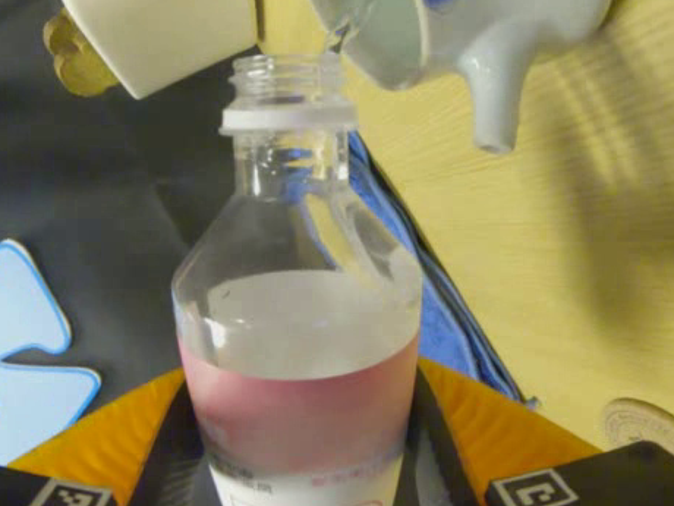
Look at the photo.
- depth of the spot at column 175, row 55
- 0.410 m
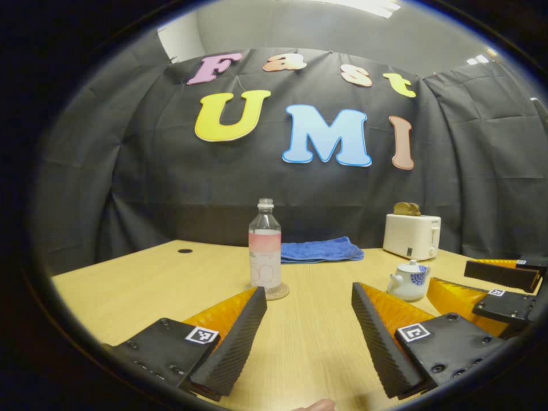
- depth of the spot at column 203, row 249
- 0.685 m
